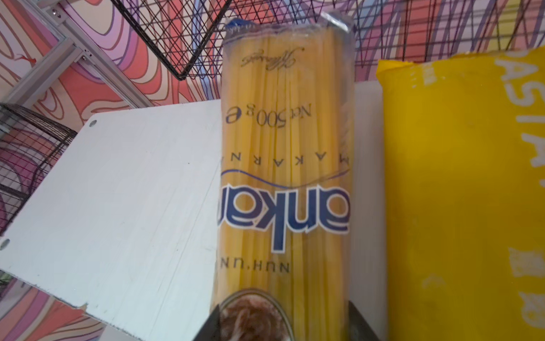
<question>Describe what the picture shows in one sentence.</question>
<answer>A clear packet of long yellow pasta, its printing upside down, is seen beside a bright yellow packet over a white board, with black wire mesh and a colourful swirly pattern behind.</answer>
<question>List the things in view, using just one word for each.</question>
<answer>pasta, packet, board, mesh</answer>
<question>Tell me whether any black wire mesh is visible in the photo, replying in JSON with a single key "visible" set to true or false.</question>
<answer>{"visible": true}</answer>
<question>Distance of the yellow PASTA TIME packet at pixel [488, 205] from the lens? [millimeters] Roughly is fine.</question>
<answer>88</answer>
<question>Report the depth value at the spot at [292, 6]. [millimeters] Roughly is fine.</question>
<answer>349</answer>
